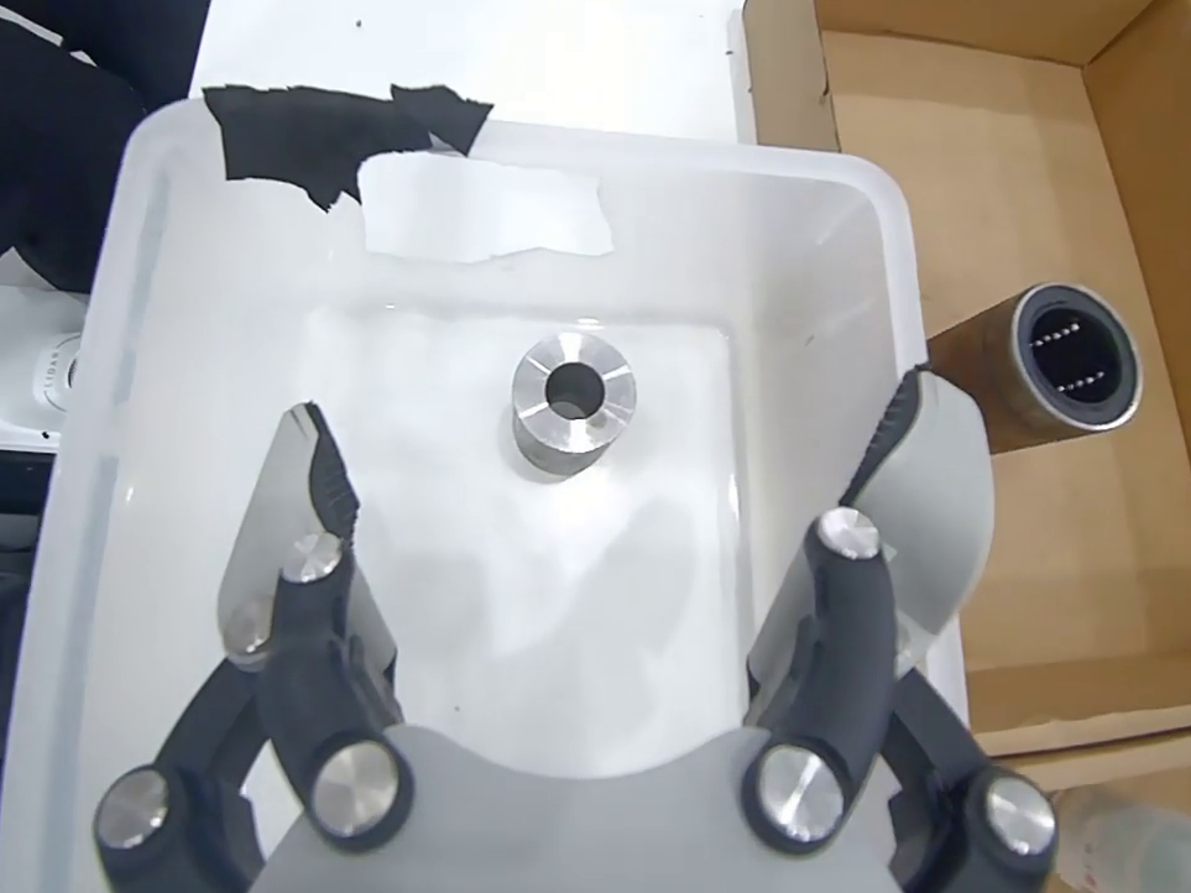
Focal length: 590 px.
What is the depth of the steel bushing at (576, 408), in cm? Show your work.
Real size ≈ 3.8 cm
Opposite edges: (521, 359), (613, 441)
Apparent size = √((613 − 521)² + (441 − 359)²) = 123 px
Distance from the camera = focal length × real size ÷ apparent size = 590 × 3.8 ÷ 123 = 18.2 cm
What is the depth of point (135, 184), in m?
0.13
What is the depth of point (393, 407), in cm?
22.2
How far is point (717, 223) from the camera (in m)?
0.18
